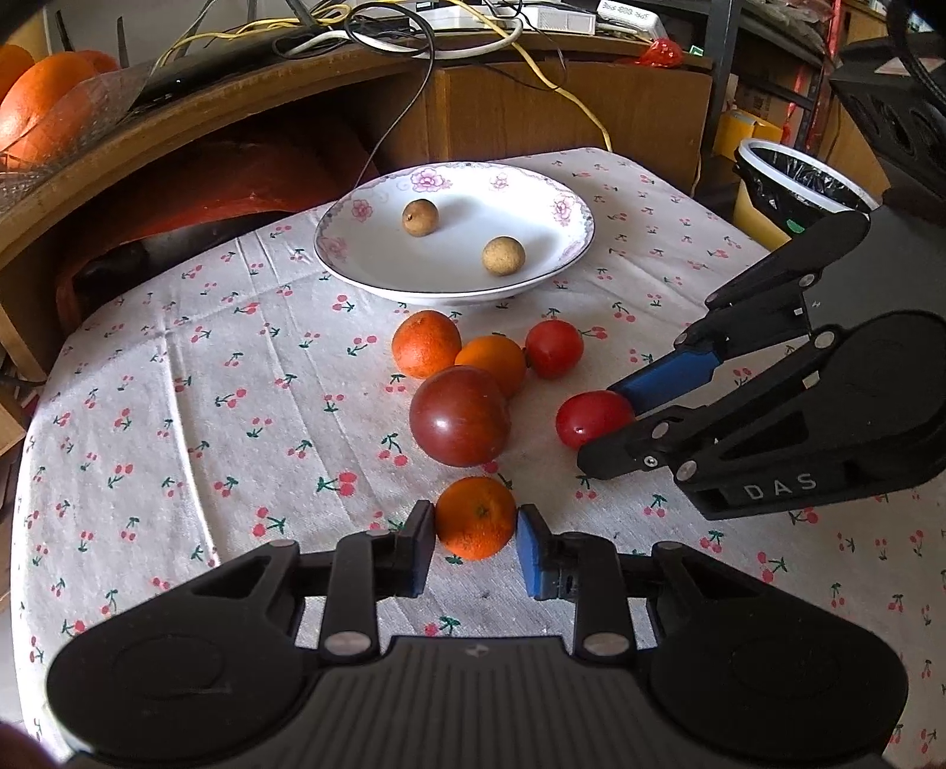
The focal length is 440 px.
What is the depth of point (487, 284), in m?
0.258
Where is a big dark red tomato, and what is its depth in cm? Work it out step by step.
Position in the image: (460, 414)
Edges: (409, 425), (507, 408)
Size in the image = √((507 − 409)² + (425 − 408)²) = 99 px
Real size ≈ 4.0 cm
Depth = focal length × real size ÷ size in the image = 440 × 4.0 ÷ 99 = 17.8 cm
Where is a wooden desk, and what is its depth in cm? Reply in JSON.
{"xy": [249, 95], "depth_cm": 20.8}
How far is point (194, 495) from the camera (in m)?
0.174
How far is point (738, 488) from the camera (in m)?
0.097
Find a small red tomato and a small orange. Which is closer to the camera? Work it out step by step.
Small red tomato: at (554, 348), depth ≈ 20.8 cm
Small orange: at (476, 509), depth ≈ 14.5 cm
Depths: 14.5 < 20.8
Closer: small orange
